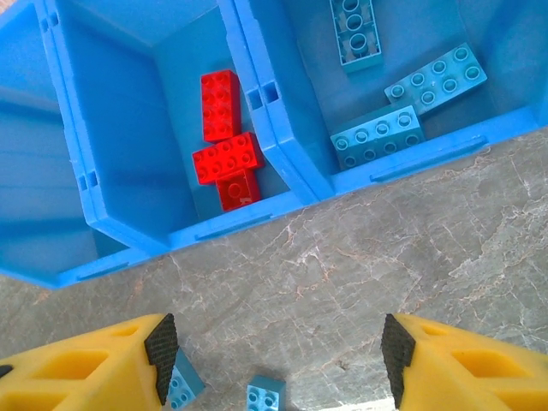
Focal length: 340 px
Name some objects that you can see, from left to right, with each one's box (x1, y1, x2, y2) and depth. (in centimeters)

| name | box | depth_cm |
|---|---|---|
| blue plastic bin | [0, 0, 548, 288] | 27.1 |
| blue toy brick | [168, 348, 205, 410] | 33.5 |
| red toy brick | [193, 133, 265, 184] | 30.4 |
| red toy brick | [201, 70, 241, 143] | 31.2 |
| red toy brick | [217, 169, 261, 211] | 30.3 |
| blue toy brick | [330, 0, 383, 73] | 27.4 |
| blue toy brick | [331, 105, 425, 170] | 24.5 |
| blue toy brick | [385, 43, 487, 115] | 24.2 |

